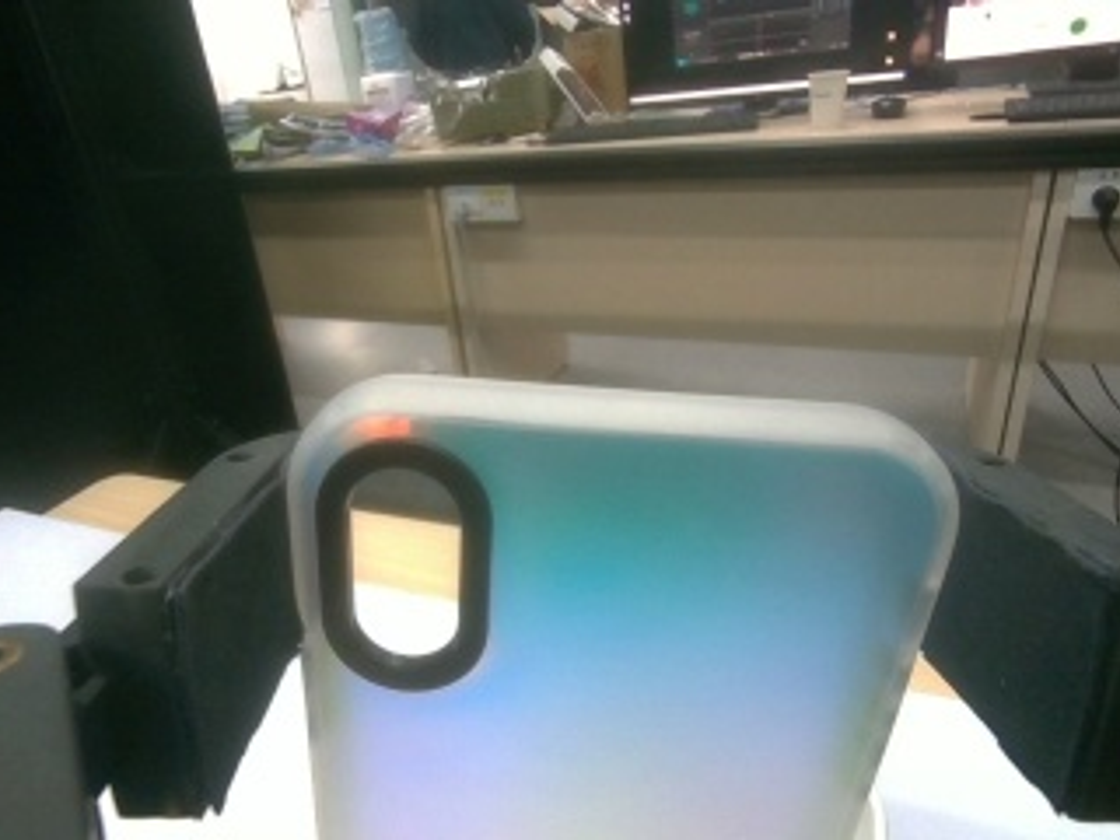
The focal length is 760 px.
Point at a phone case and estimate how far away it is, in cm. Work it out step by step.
Pixel: (656, 694)
Edge pixels: (302, 609), (929, 609)
Span in the image = 929 − 302 = 627 px
True span ≈ 6.8 cm
Distance = focal length × true span ÷ span in the image = 760 × 6.8 ÷ 627 = 8.2 cm
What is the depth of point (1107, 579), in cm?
6.9
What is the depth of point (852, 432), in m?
0.07
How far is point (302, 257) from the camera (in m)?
1.95
